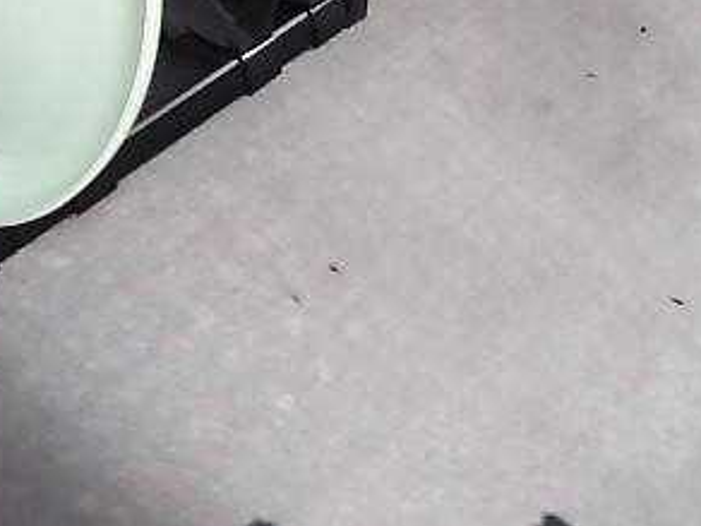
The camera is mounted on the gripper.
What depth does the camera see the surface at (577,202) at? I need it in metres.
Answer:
0.544 metres.
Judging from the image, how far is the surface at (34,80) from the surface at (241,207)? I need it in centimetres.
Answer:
They're about 10.9 centimetres apart.
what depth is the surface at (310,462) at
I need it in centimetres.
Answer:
I'd say 44.8 centimetres.
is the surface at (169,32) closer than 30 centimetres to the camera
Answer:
Nope.
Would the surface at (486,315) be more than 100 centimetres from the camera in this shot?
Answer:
Nope.
